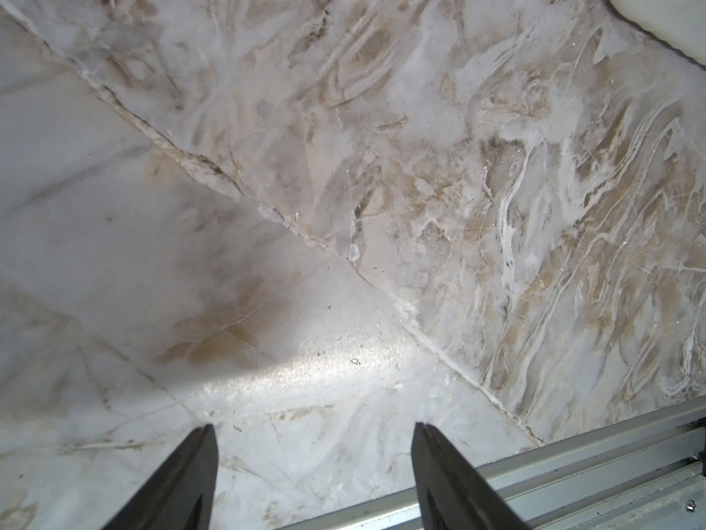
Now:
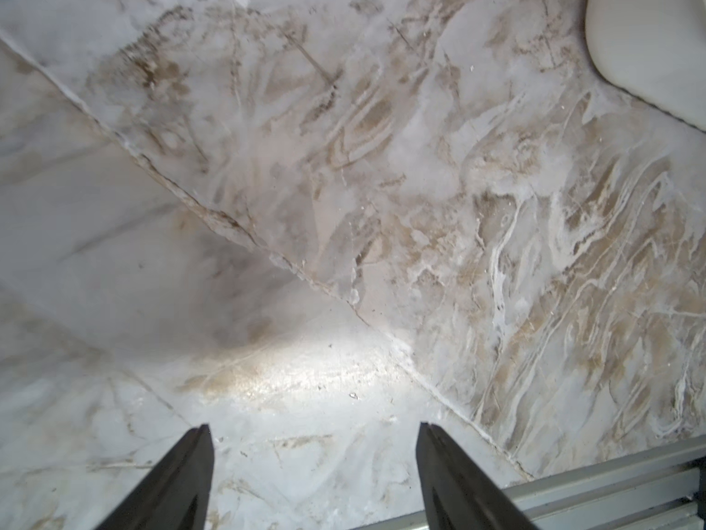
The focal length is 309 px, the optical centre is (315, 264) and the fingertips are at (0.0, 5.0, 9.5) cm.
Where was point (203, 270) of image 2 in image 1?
[183, 224]
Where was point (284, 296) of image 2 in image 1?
[276, 252]
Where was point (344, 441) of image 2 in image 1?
[347, 411]
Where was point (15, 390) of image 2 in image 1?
out of view
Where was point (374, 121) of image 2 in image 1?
[371, 54]
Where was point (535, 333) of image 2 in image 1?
[545, 291]
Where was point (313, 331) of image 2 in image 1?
[309, 291]
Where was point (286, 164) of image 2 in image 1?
[274, 102]
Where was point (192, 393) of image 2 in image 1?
[177, 363]
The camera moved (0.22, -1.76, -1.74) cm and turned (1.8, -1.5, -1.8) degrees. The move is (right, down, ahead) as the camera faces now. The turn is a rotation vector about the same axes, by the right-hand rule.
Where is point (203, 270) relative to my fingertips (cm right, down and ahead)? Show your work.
Match in image 1: (183, 224)
Lens distortion: small
With the camera's turn undone = (183, 224) rotated by (-1.8, 1.5, 1.8) degrees = (194, 230)
Shift in y = 230 − 270 = -40 px
Pixels from centre = 230 − 264 = -34 px
Depth = (focal length × move down − pixels from centre × move ahead) ÷ shift = (309 × (-1.76) − (-34) × (-1.74)) ÷ (-40) = (-543.84 − 59.16) ÷ (-40) = -603 ÷ (-40) = 15.1 cm
Right of the camera = (x − centre x) × depth ÷ focal length = (203 − 315) × 15.1 ÷ 309 = -5.5 cm
Down from the camera = (y − centre y) × depth ÷ focal length = (270 − 264) × 15.1 ÷ 309 = 0.3 cm
Offset = (right, down, depth) − fingertips = (-5.5, 0.3, 15.1) − (0.0, 5.0, 9.5) = (-5.5, -4.7, 5.6) cm
Between the fingers? no
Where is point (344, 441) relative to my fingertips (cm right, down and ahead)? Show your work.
Match in image 1: (347, 411)
Lens distortion: small, but non-square pixels can throw off triangulation
Estimated depth ≈ 18.3 cm
Right of the camera ≈ 1.7 cm
Down from the camera ≈ 9.8 cm
Offset = (right, down, depth) − fingertips = (1.7, 9.8, 18.3) − (0.0, 5.0, 9.5) = (1.7, 4.8, 8.8) cm
Between the fingers? no
